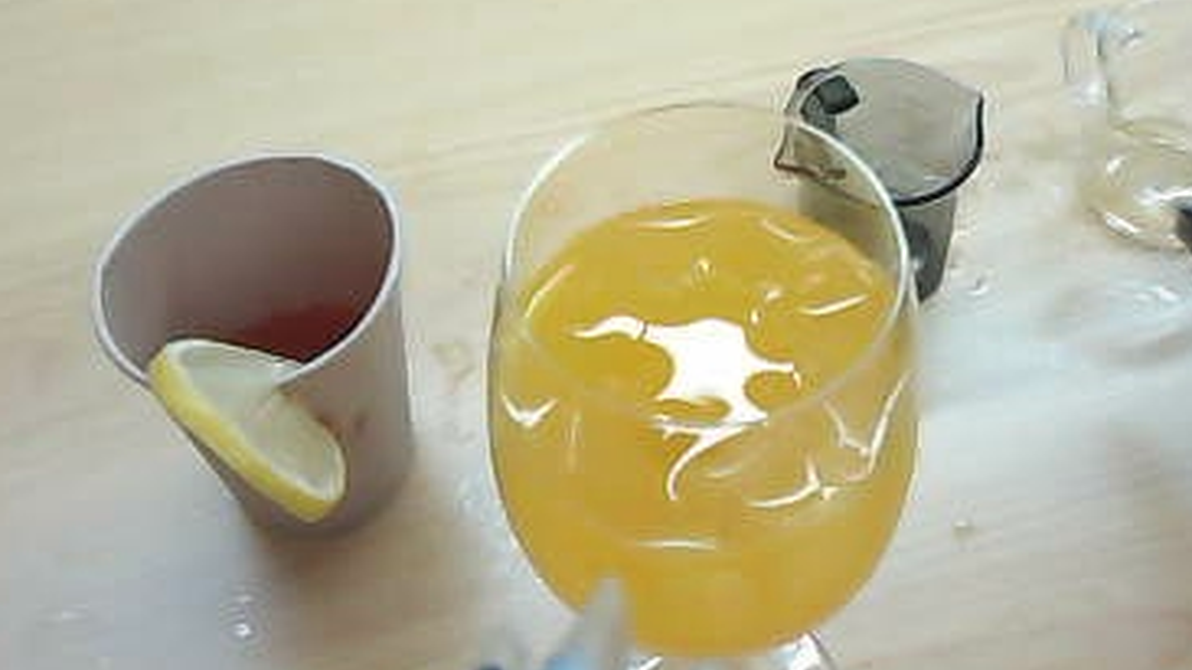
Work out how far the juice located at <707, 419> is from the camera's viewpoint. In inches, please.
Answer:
Around 8.7 inches
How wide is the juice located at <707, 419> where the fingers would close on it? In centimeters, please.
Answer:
Around 7.2 centimeters
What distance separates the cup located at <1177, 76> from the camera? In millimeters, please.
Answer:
Around 528 millimeters
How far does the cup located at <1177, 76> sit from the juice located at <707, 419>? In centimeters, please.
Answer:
Around 35.9 centimeters
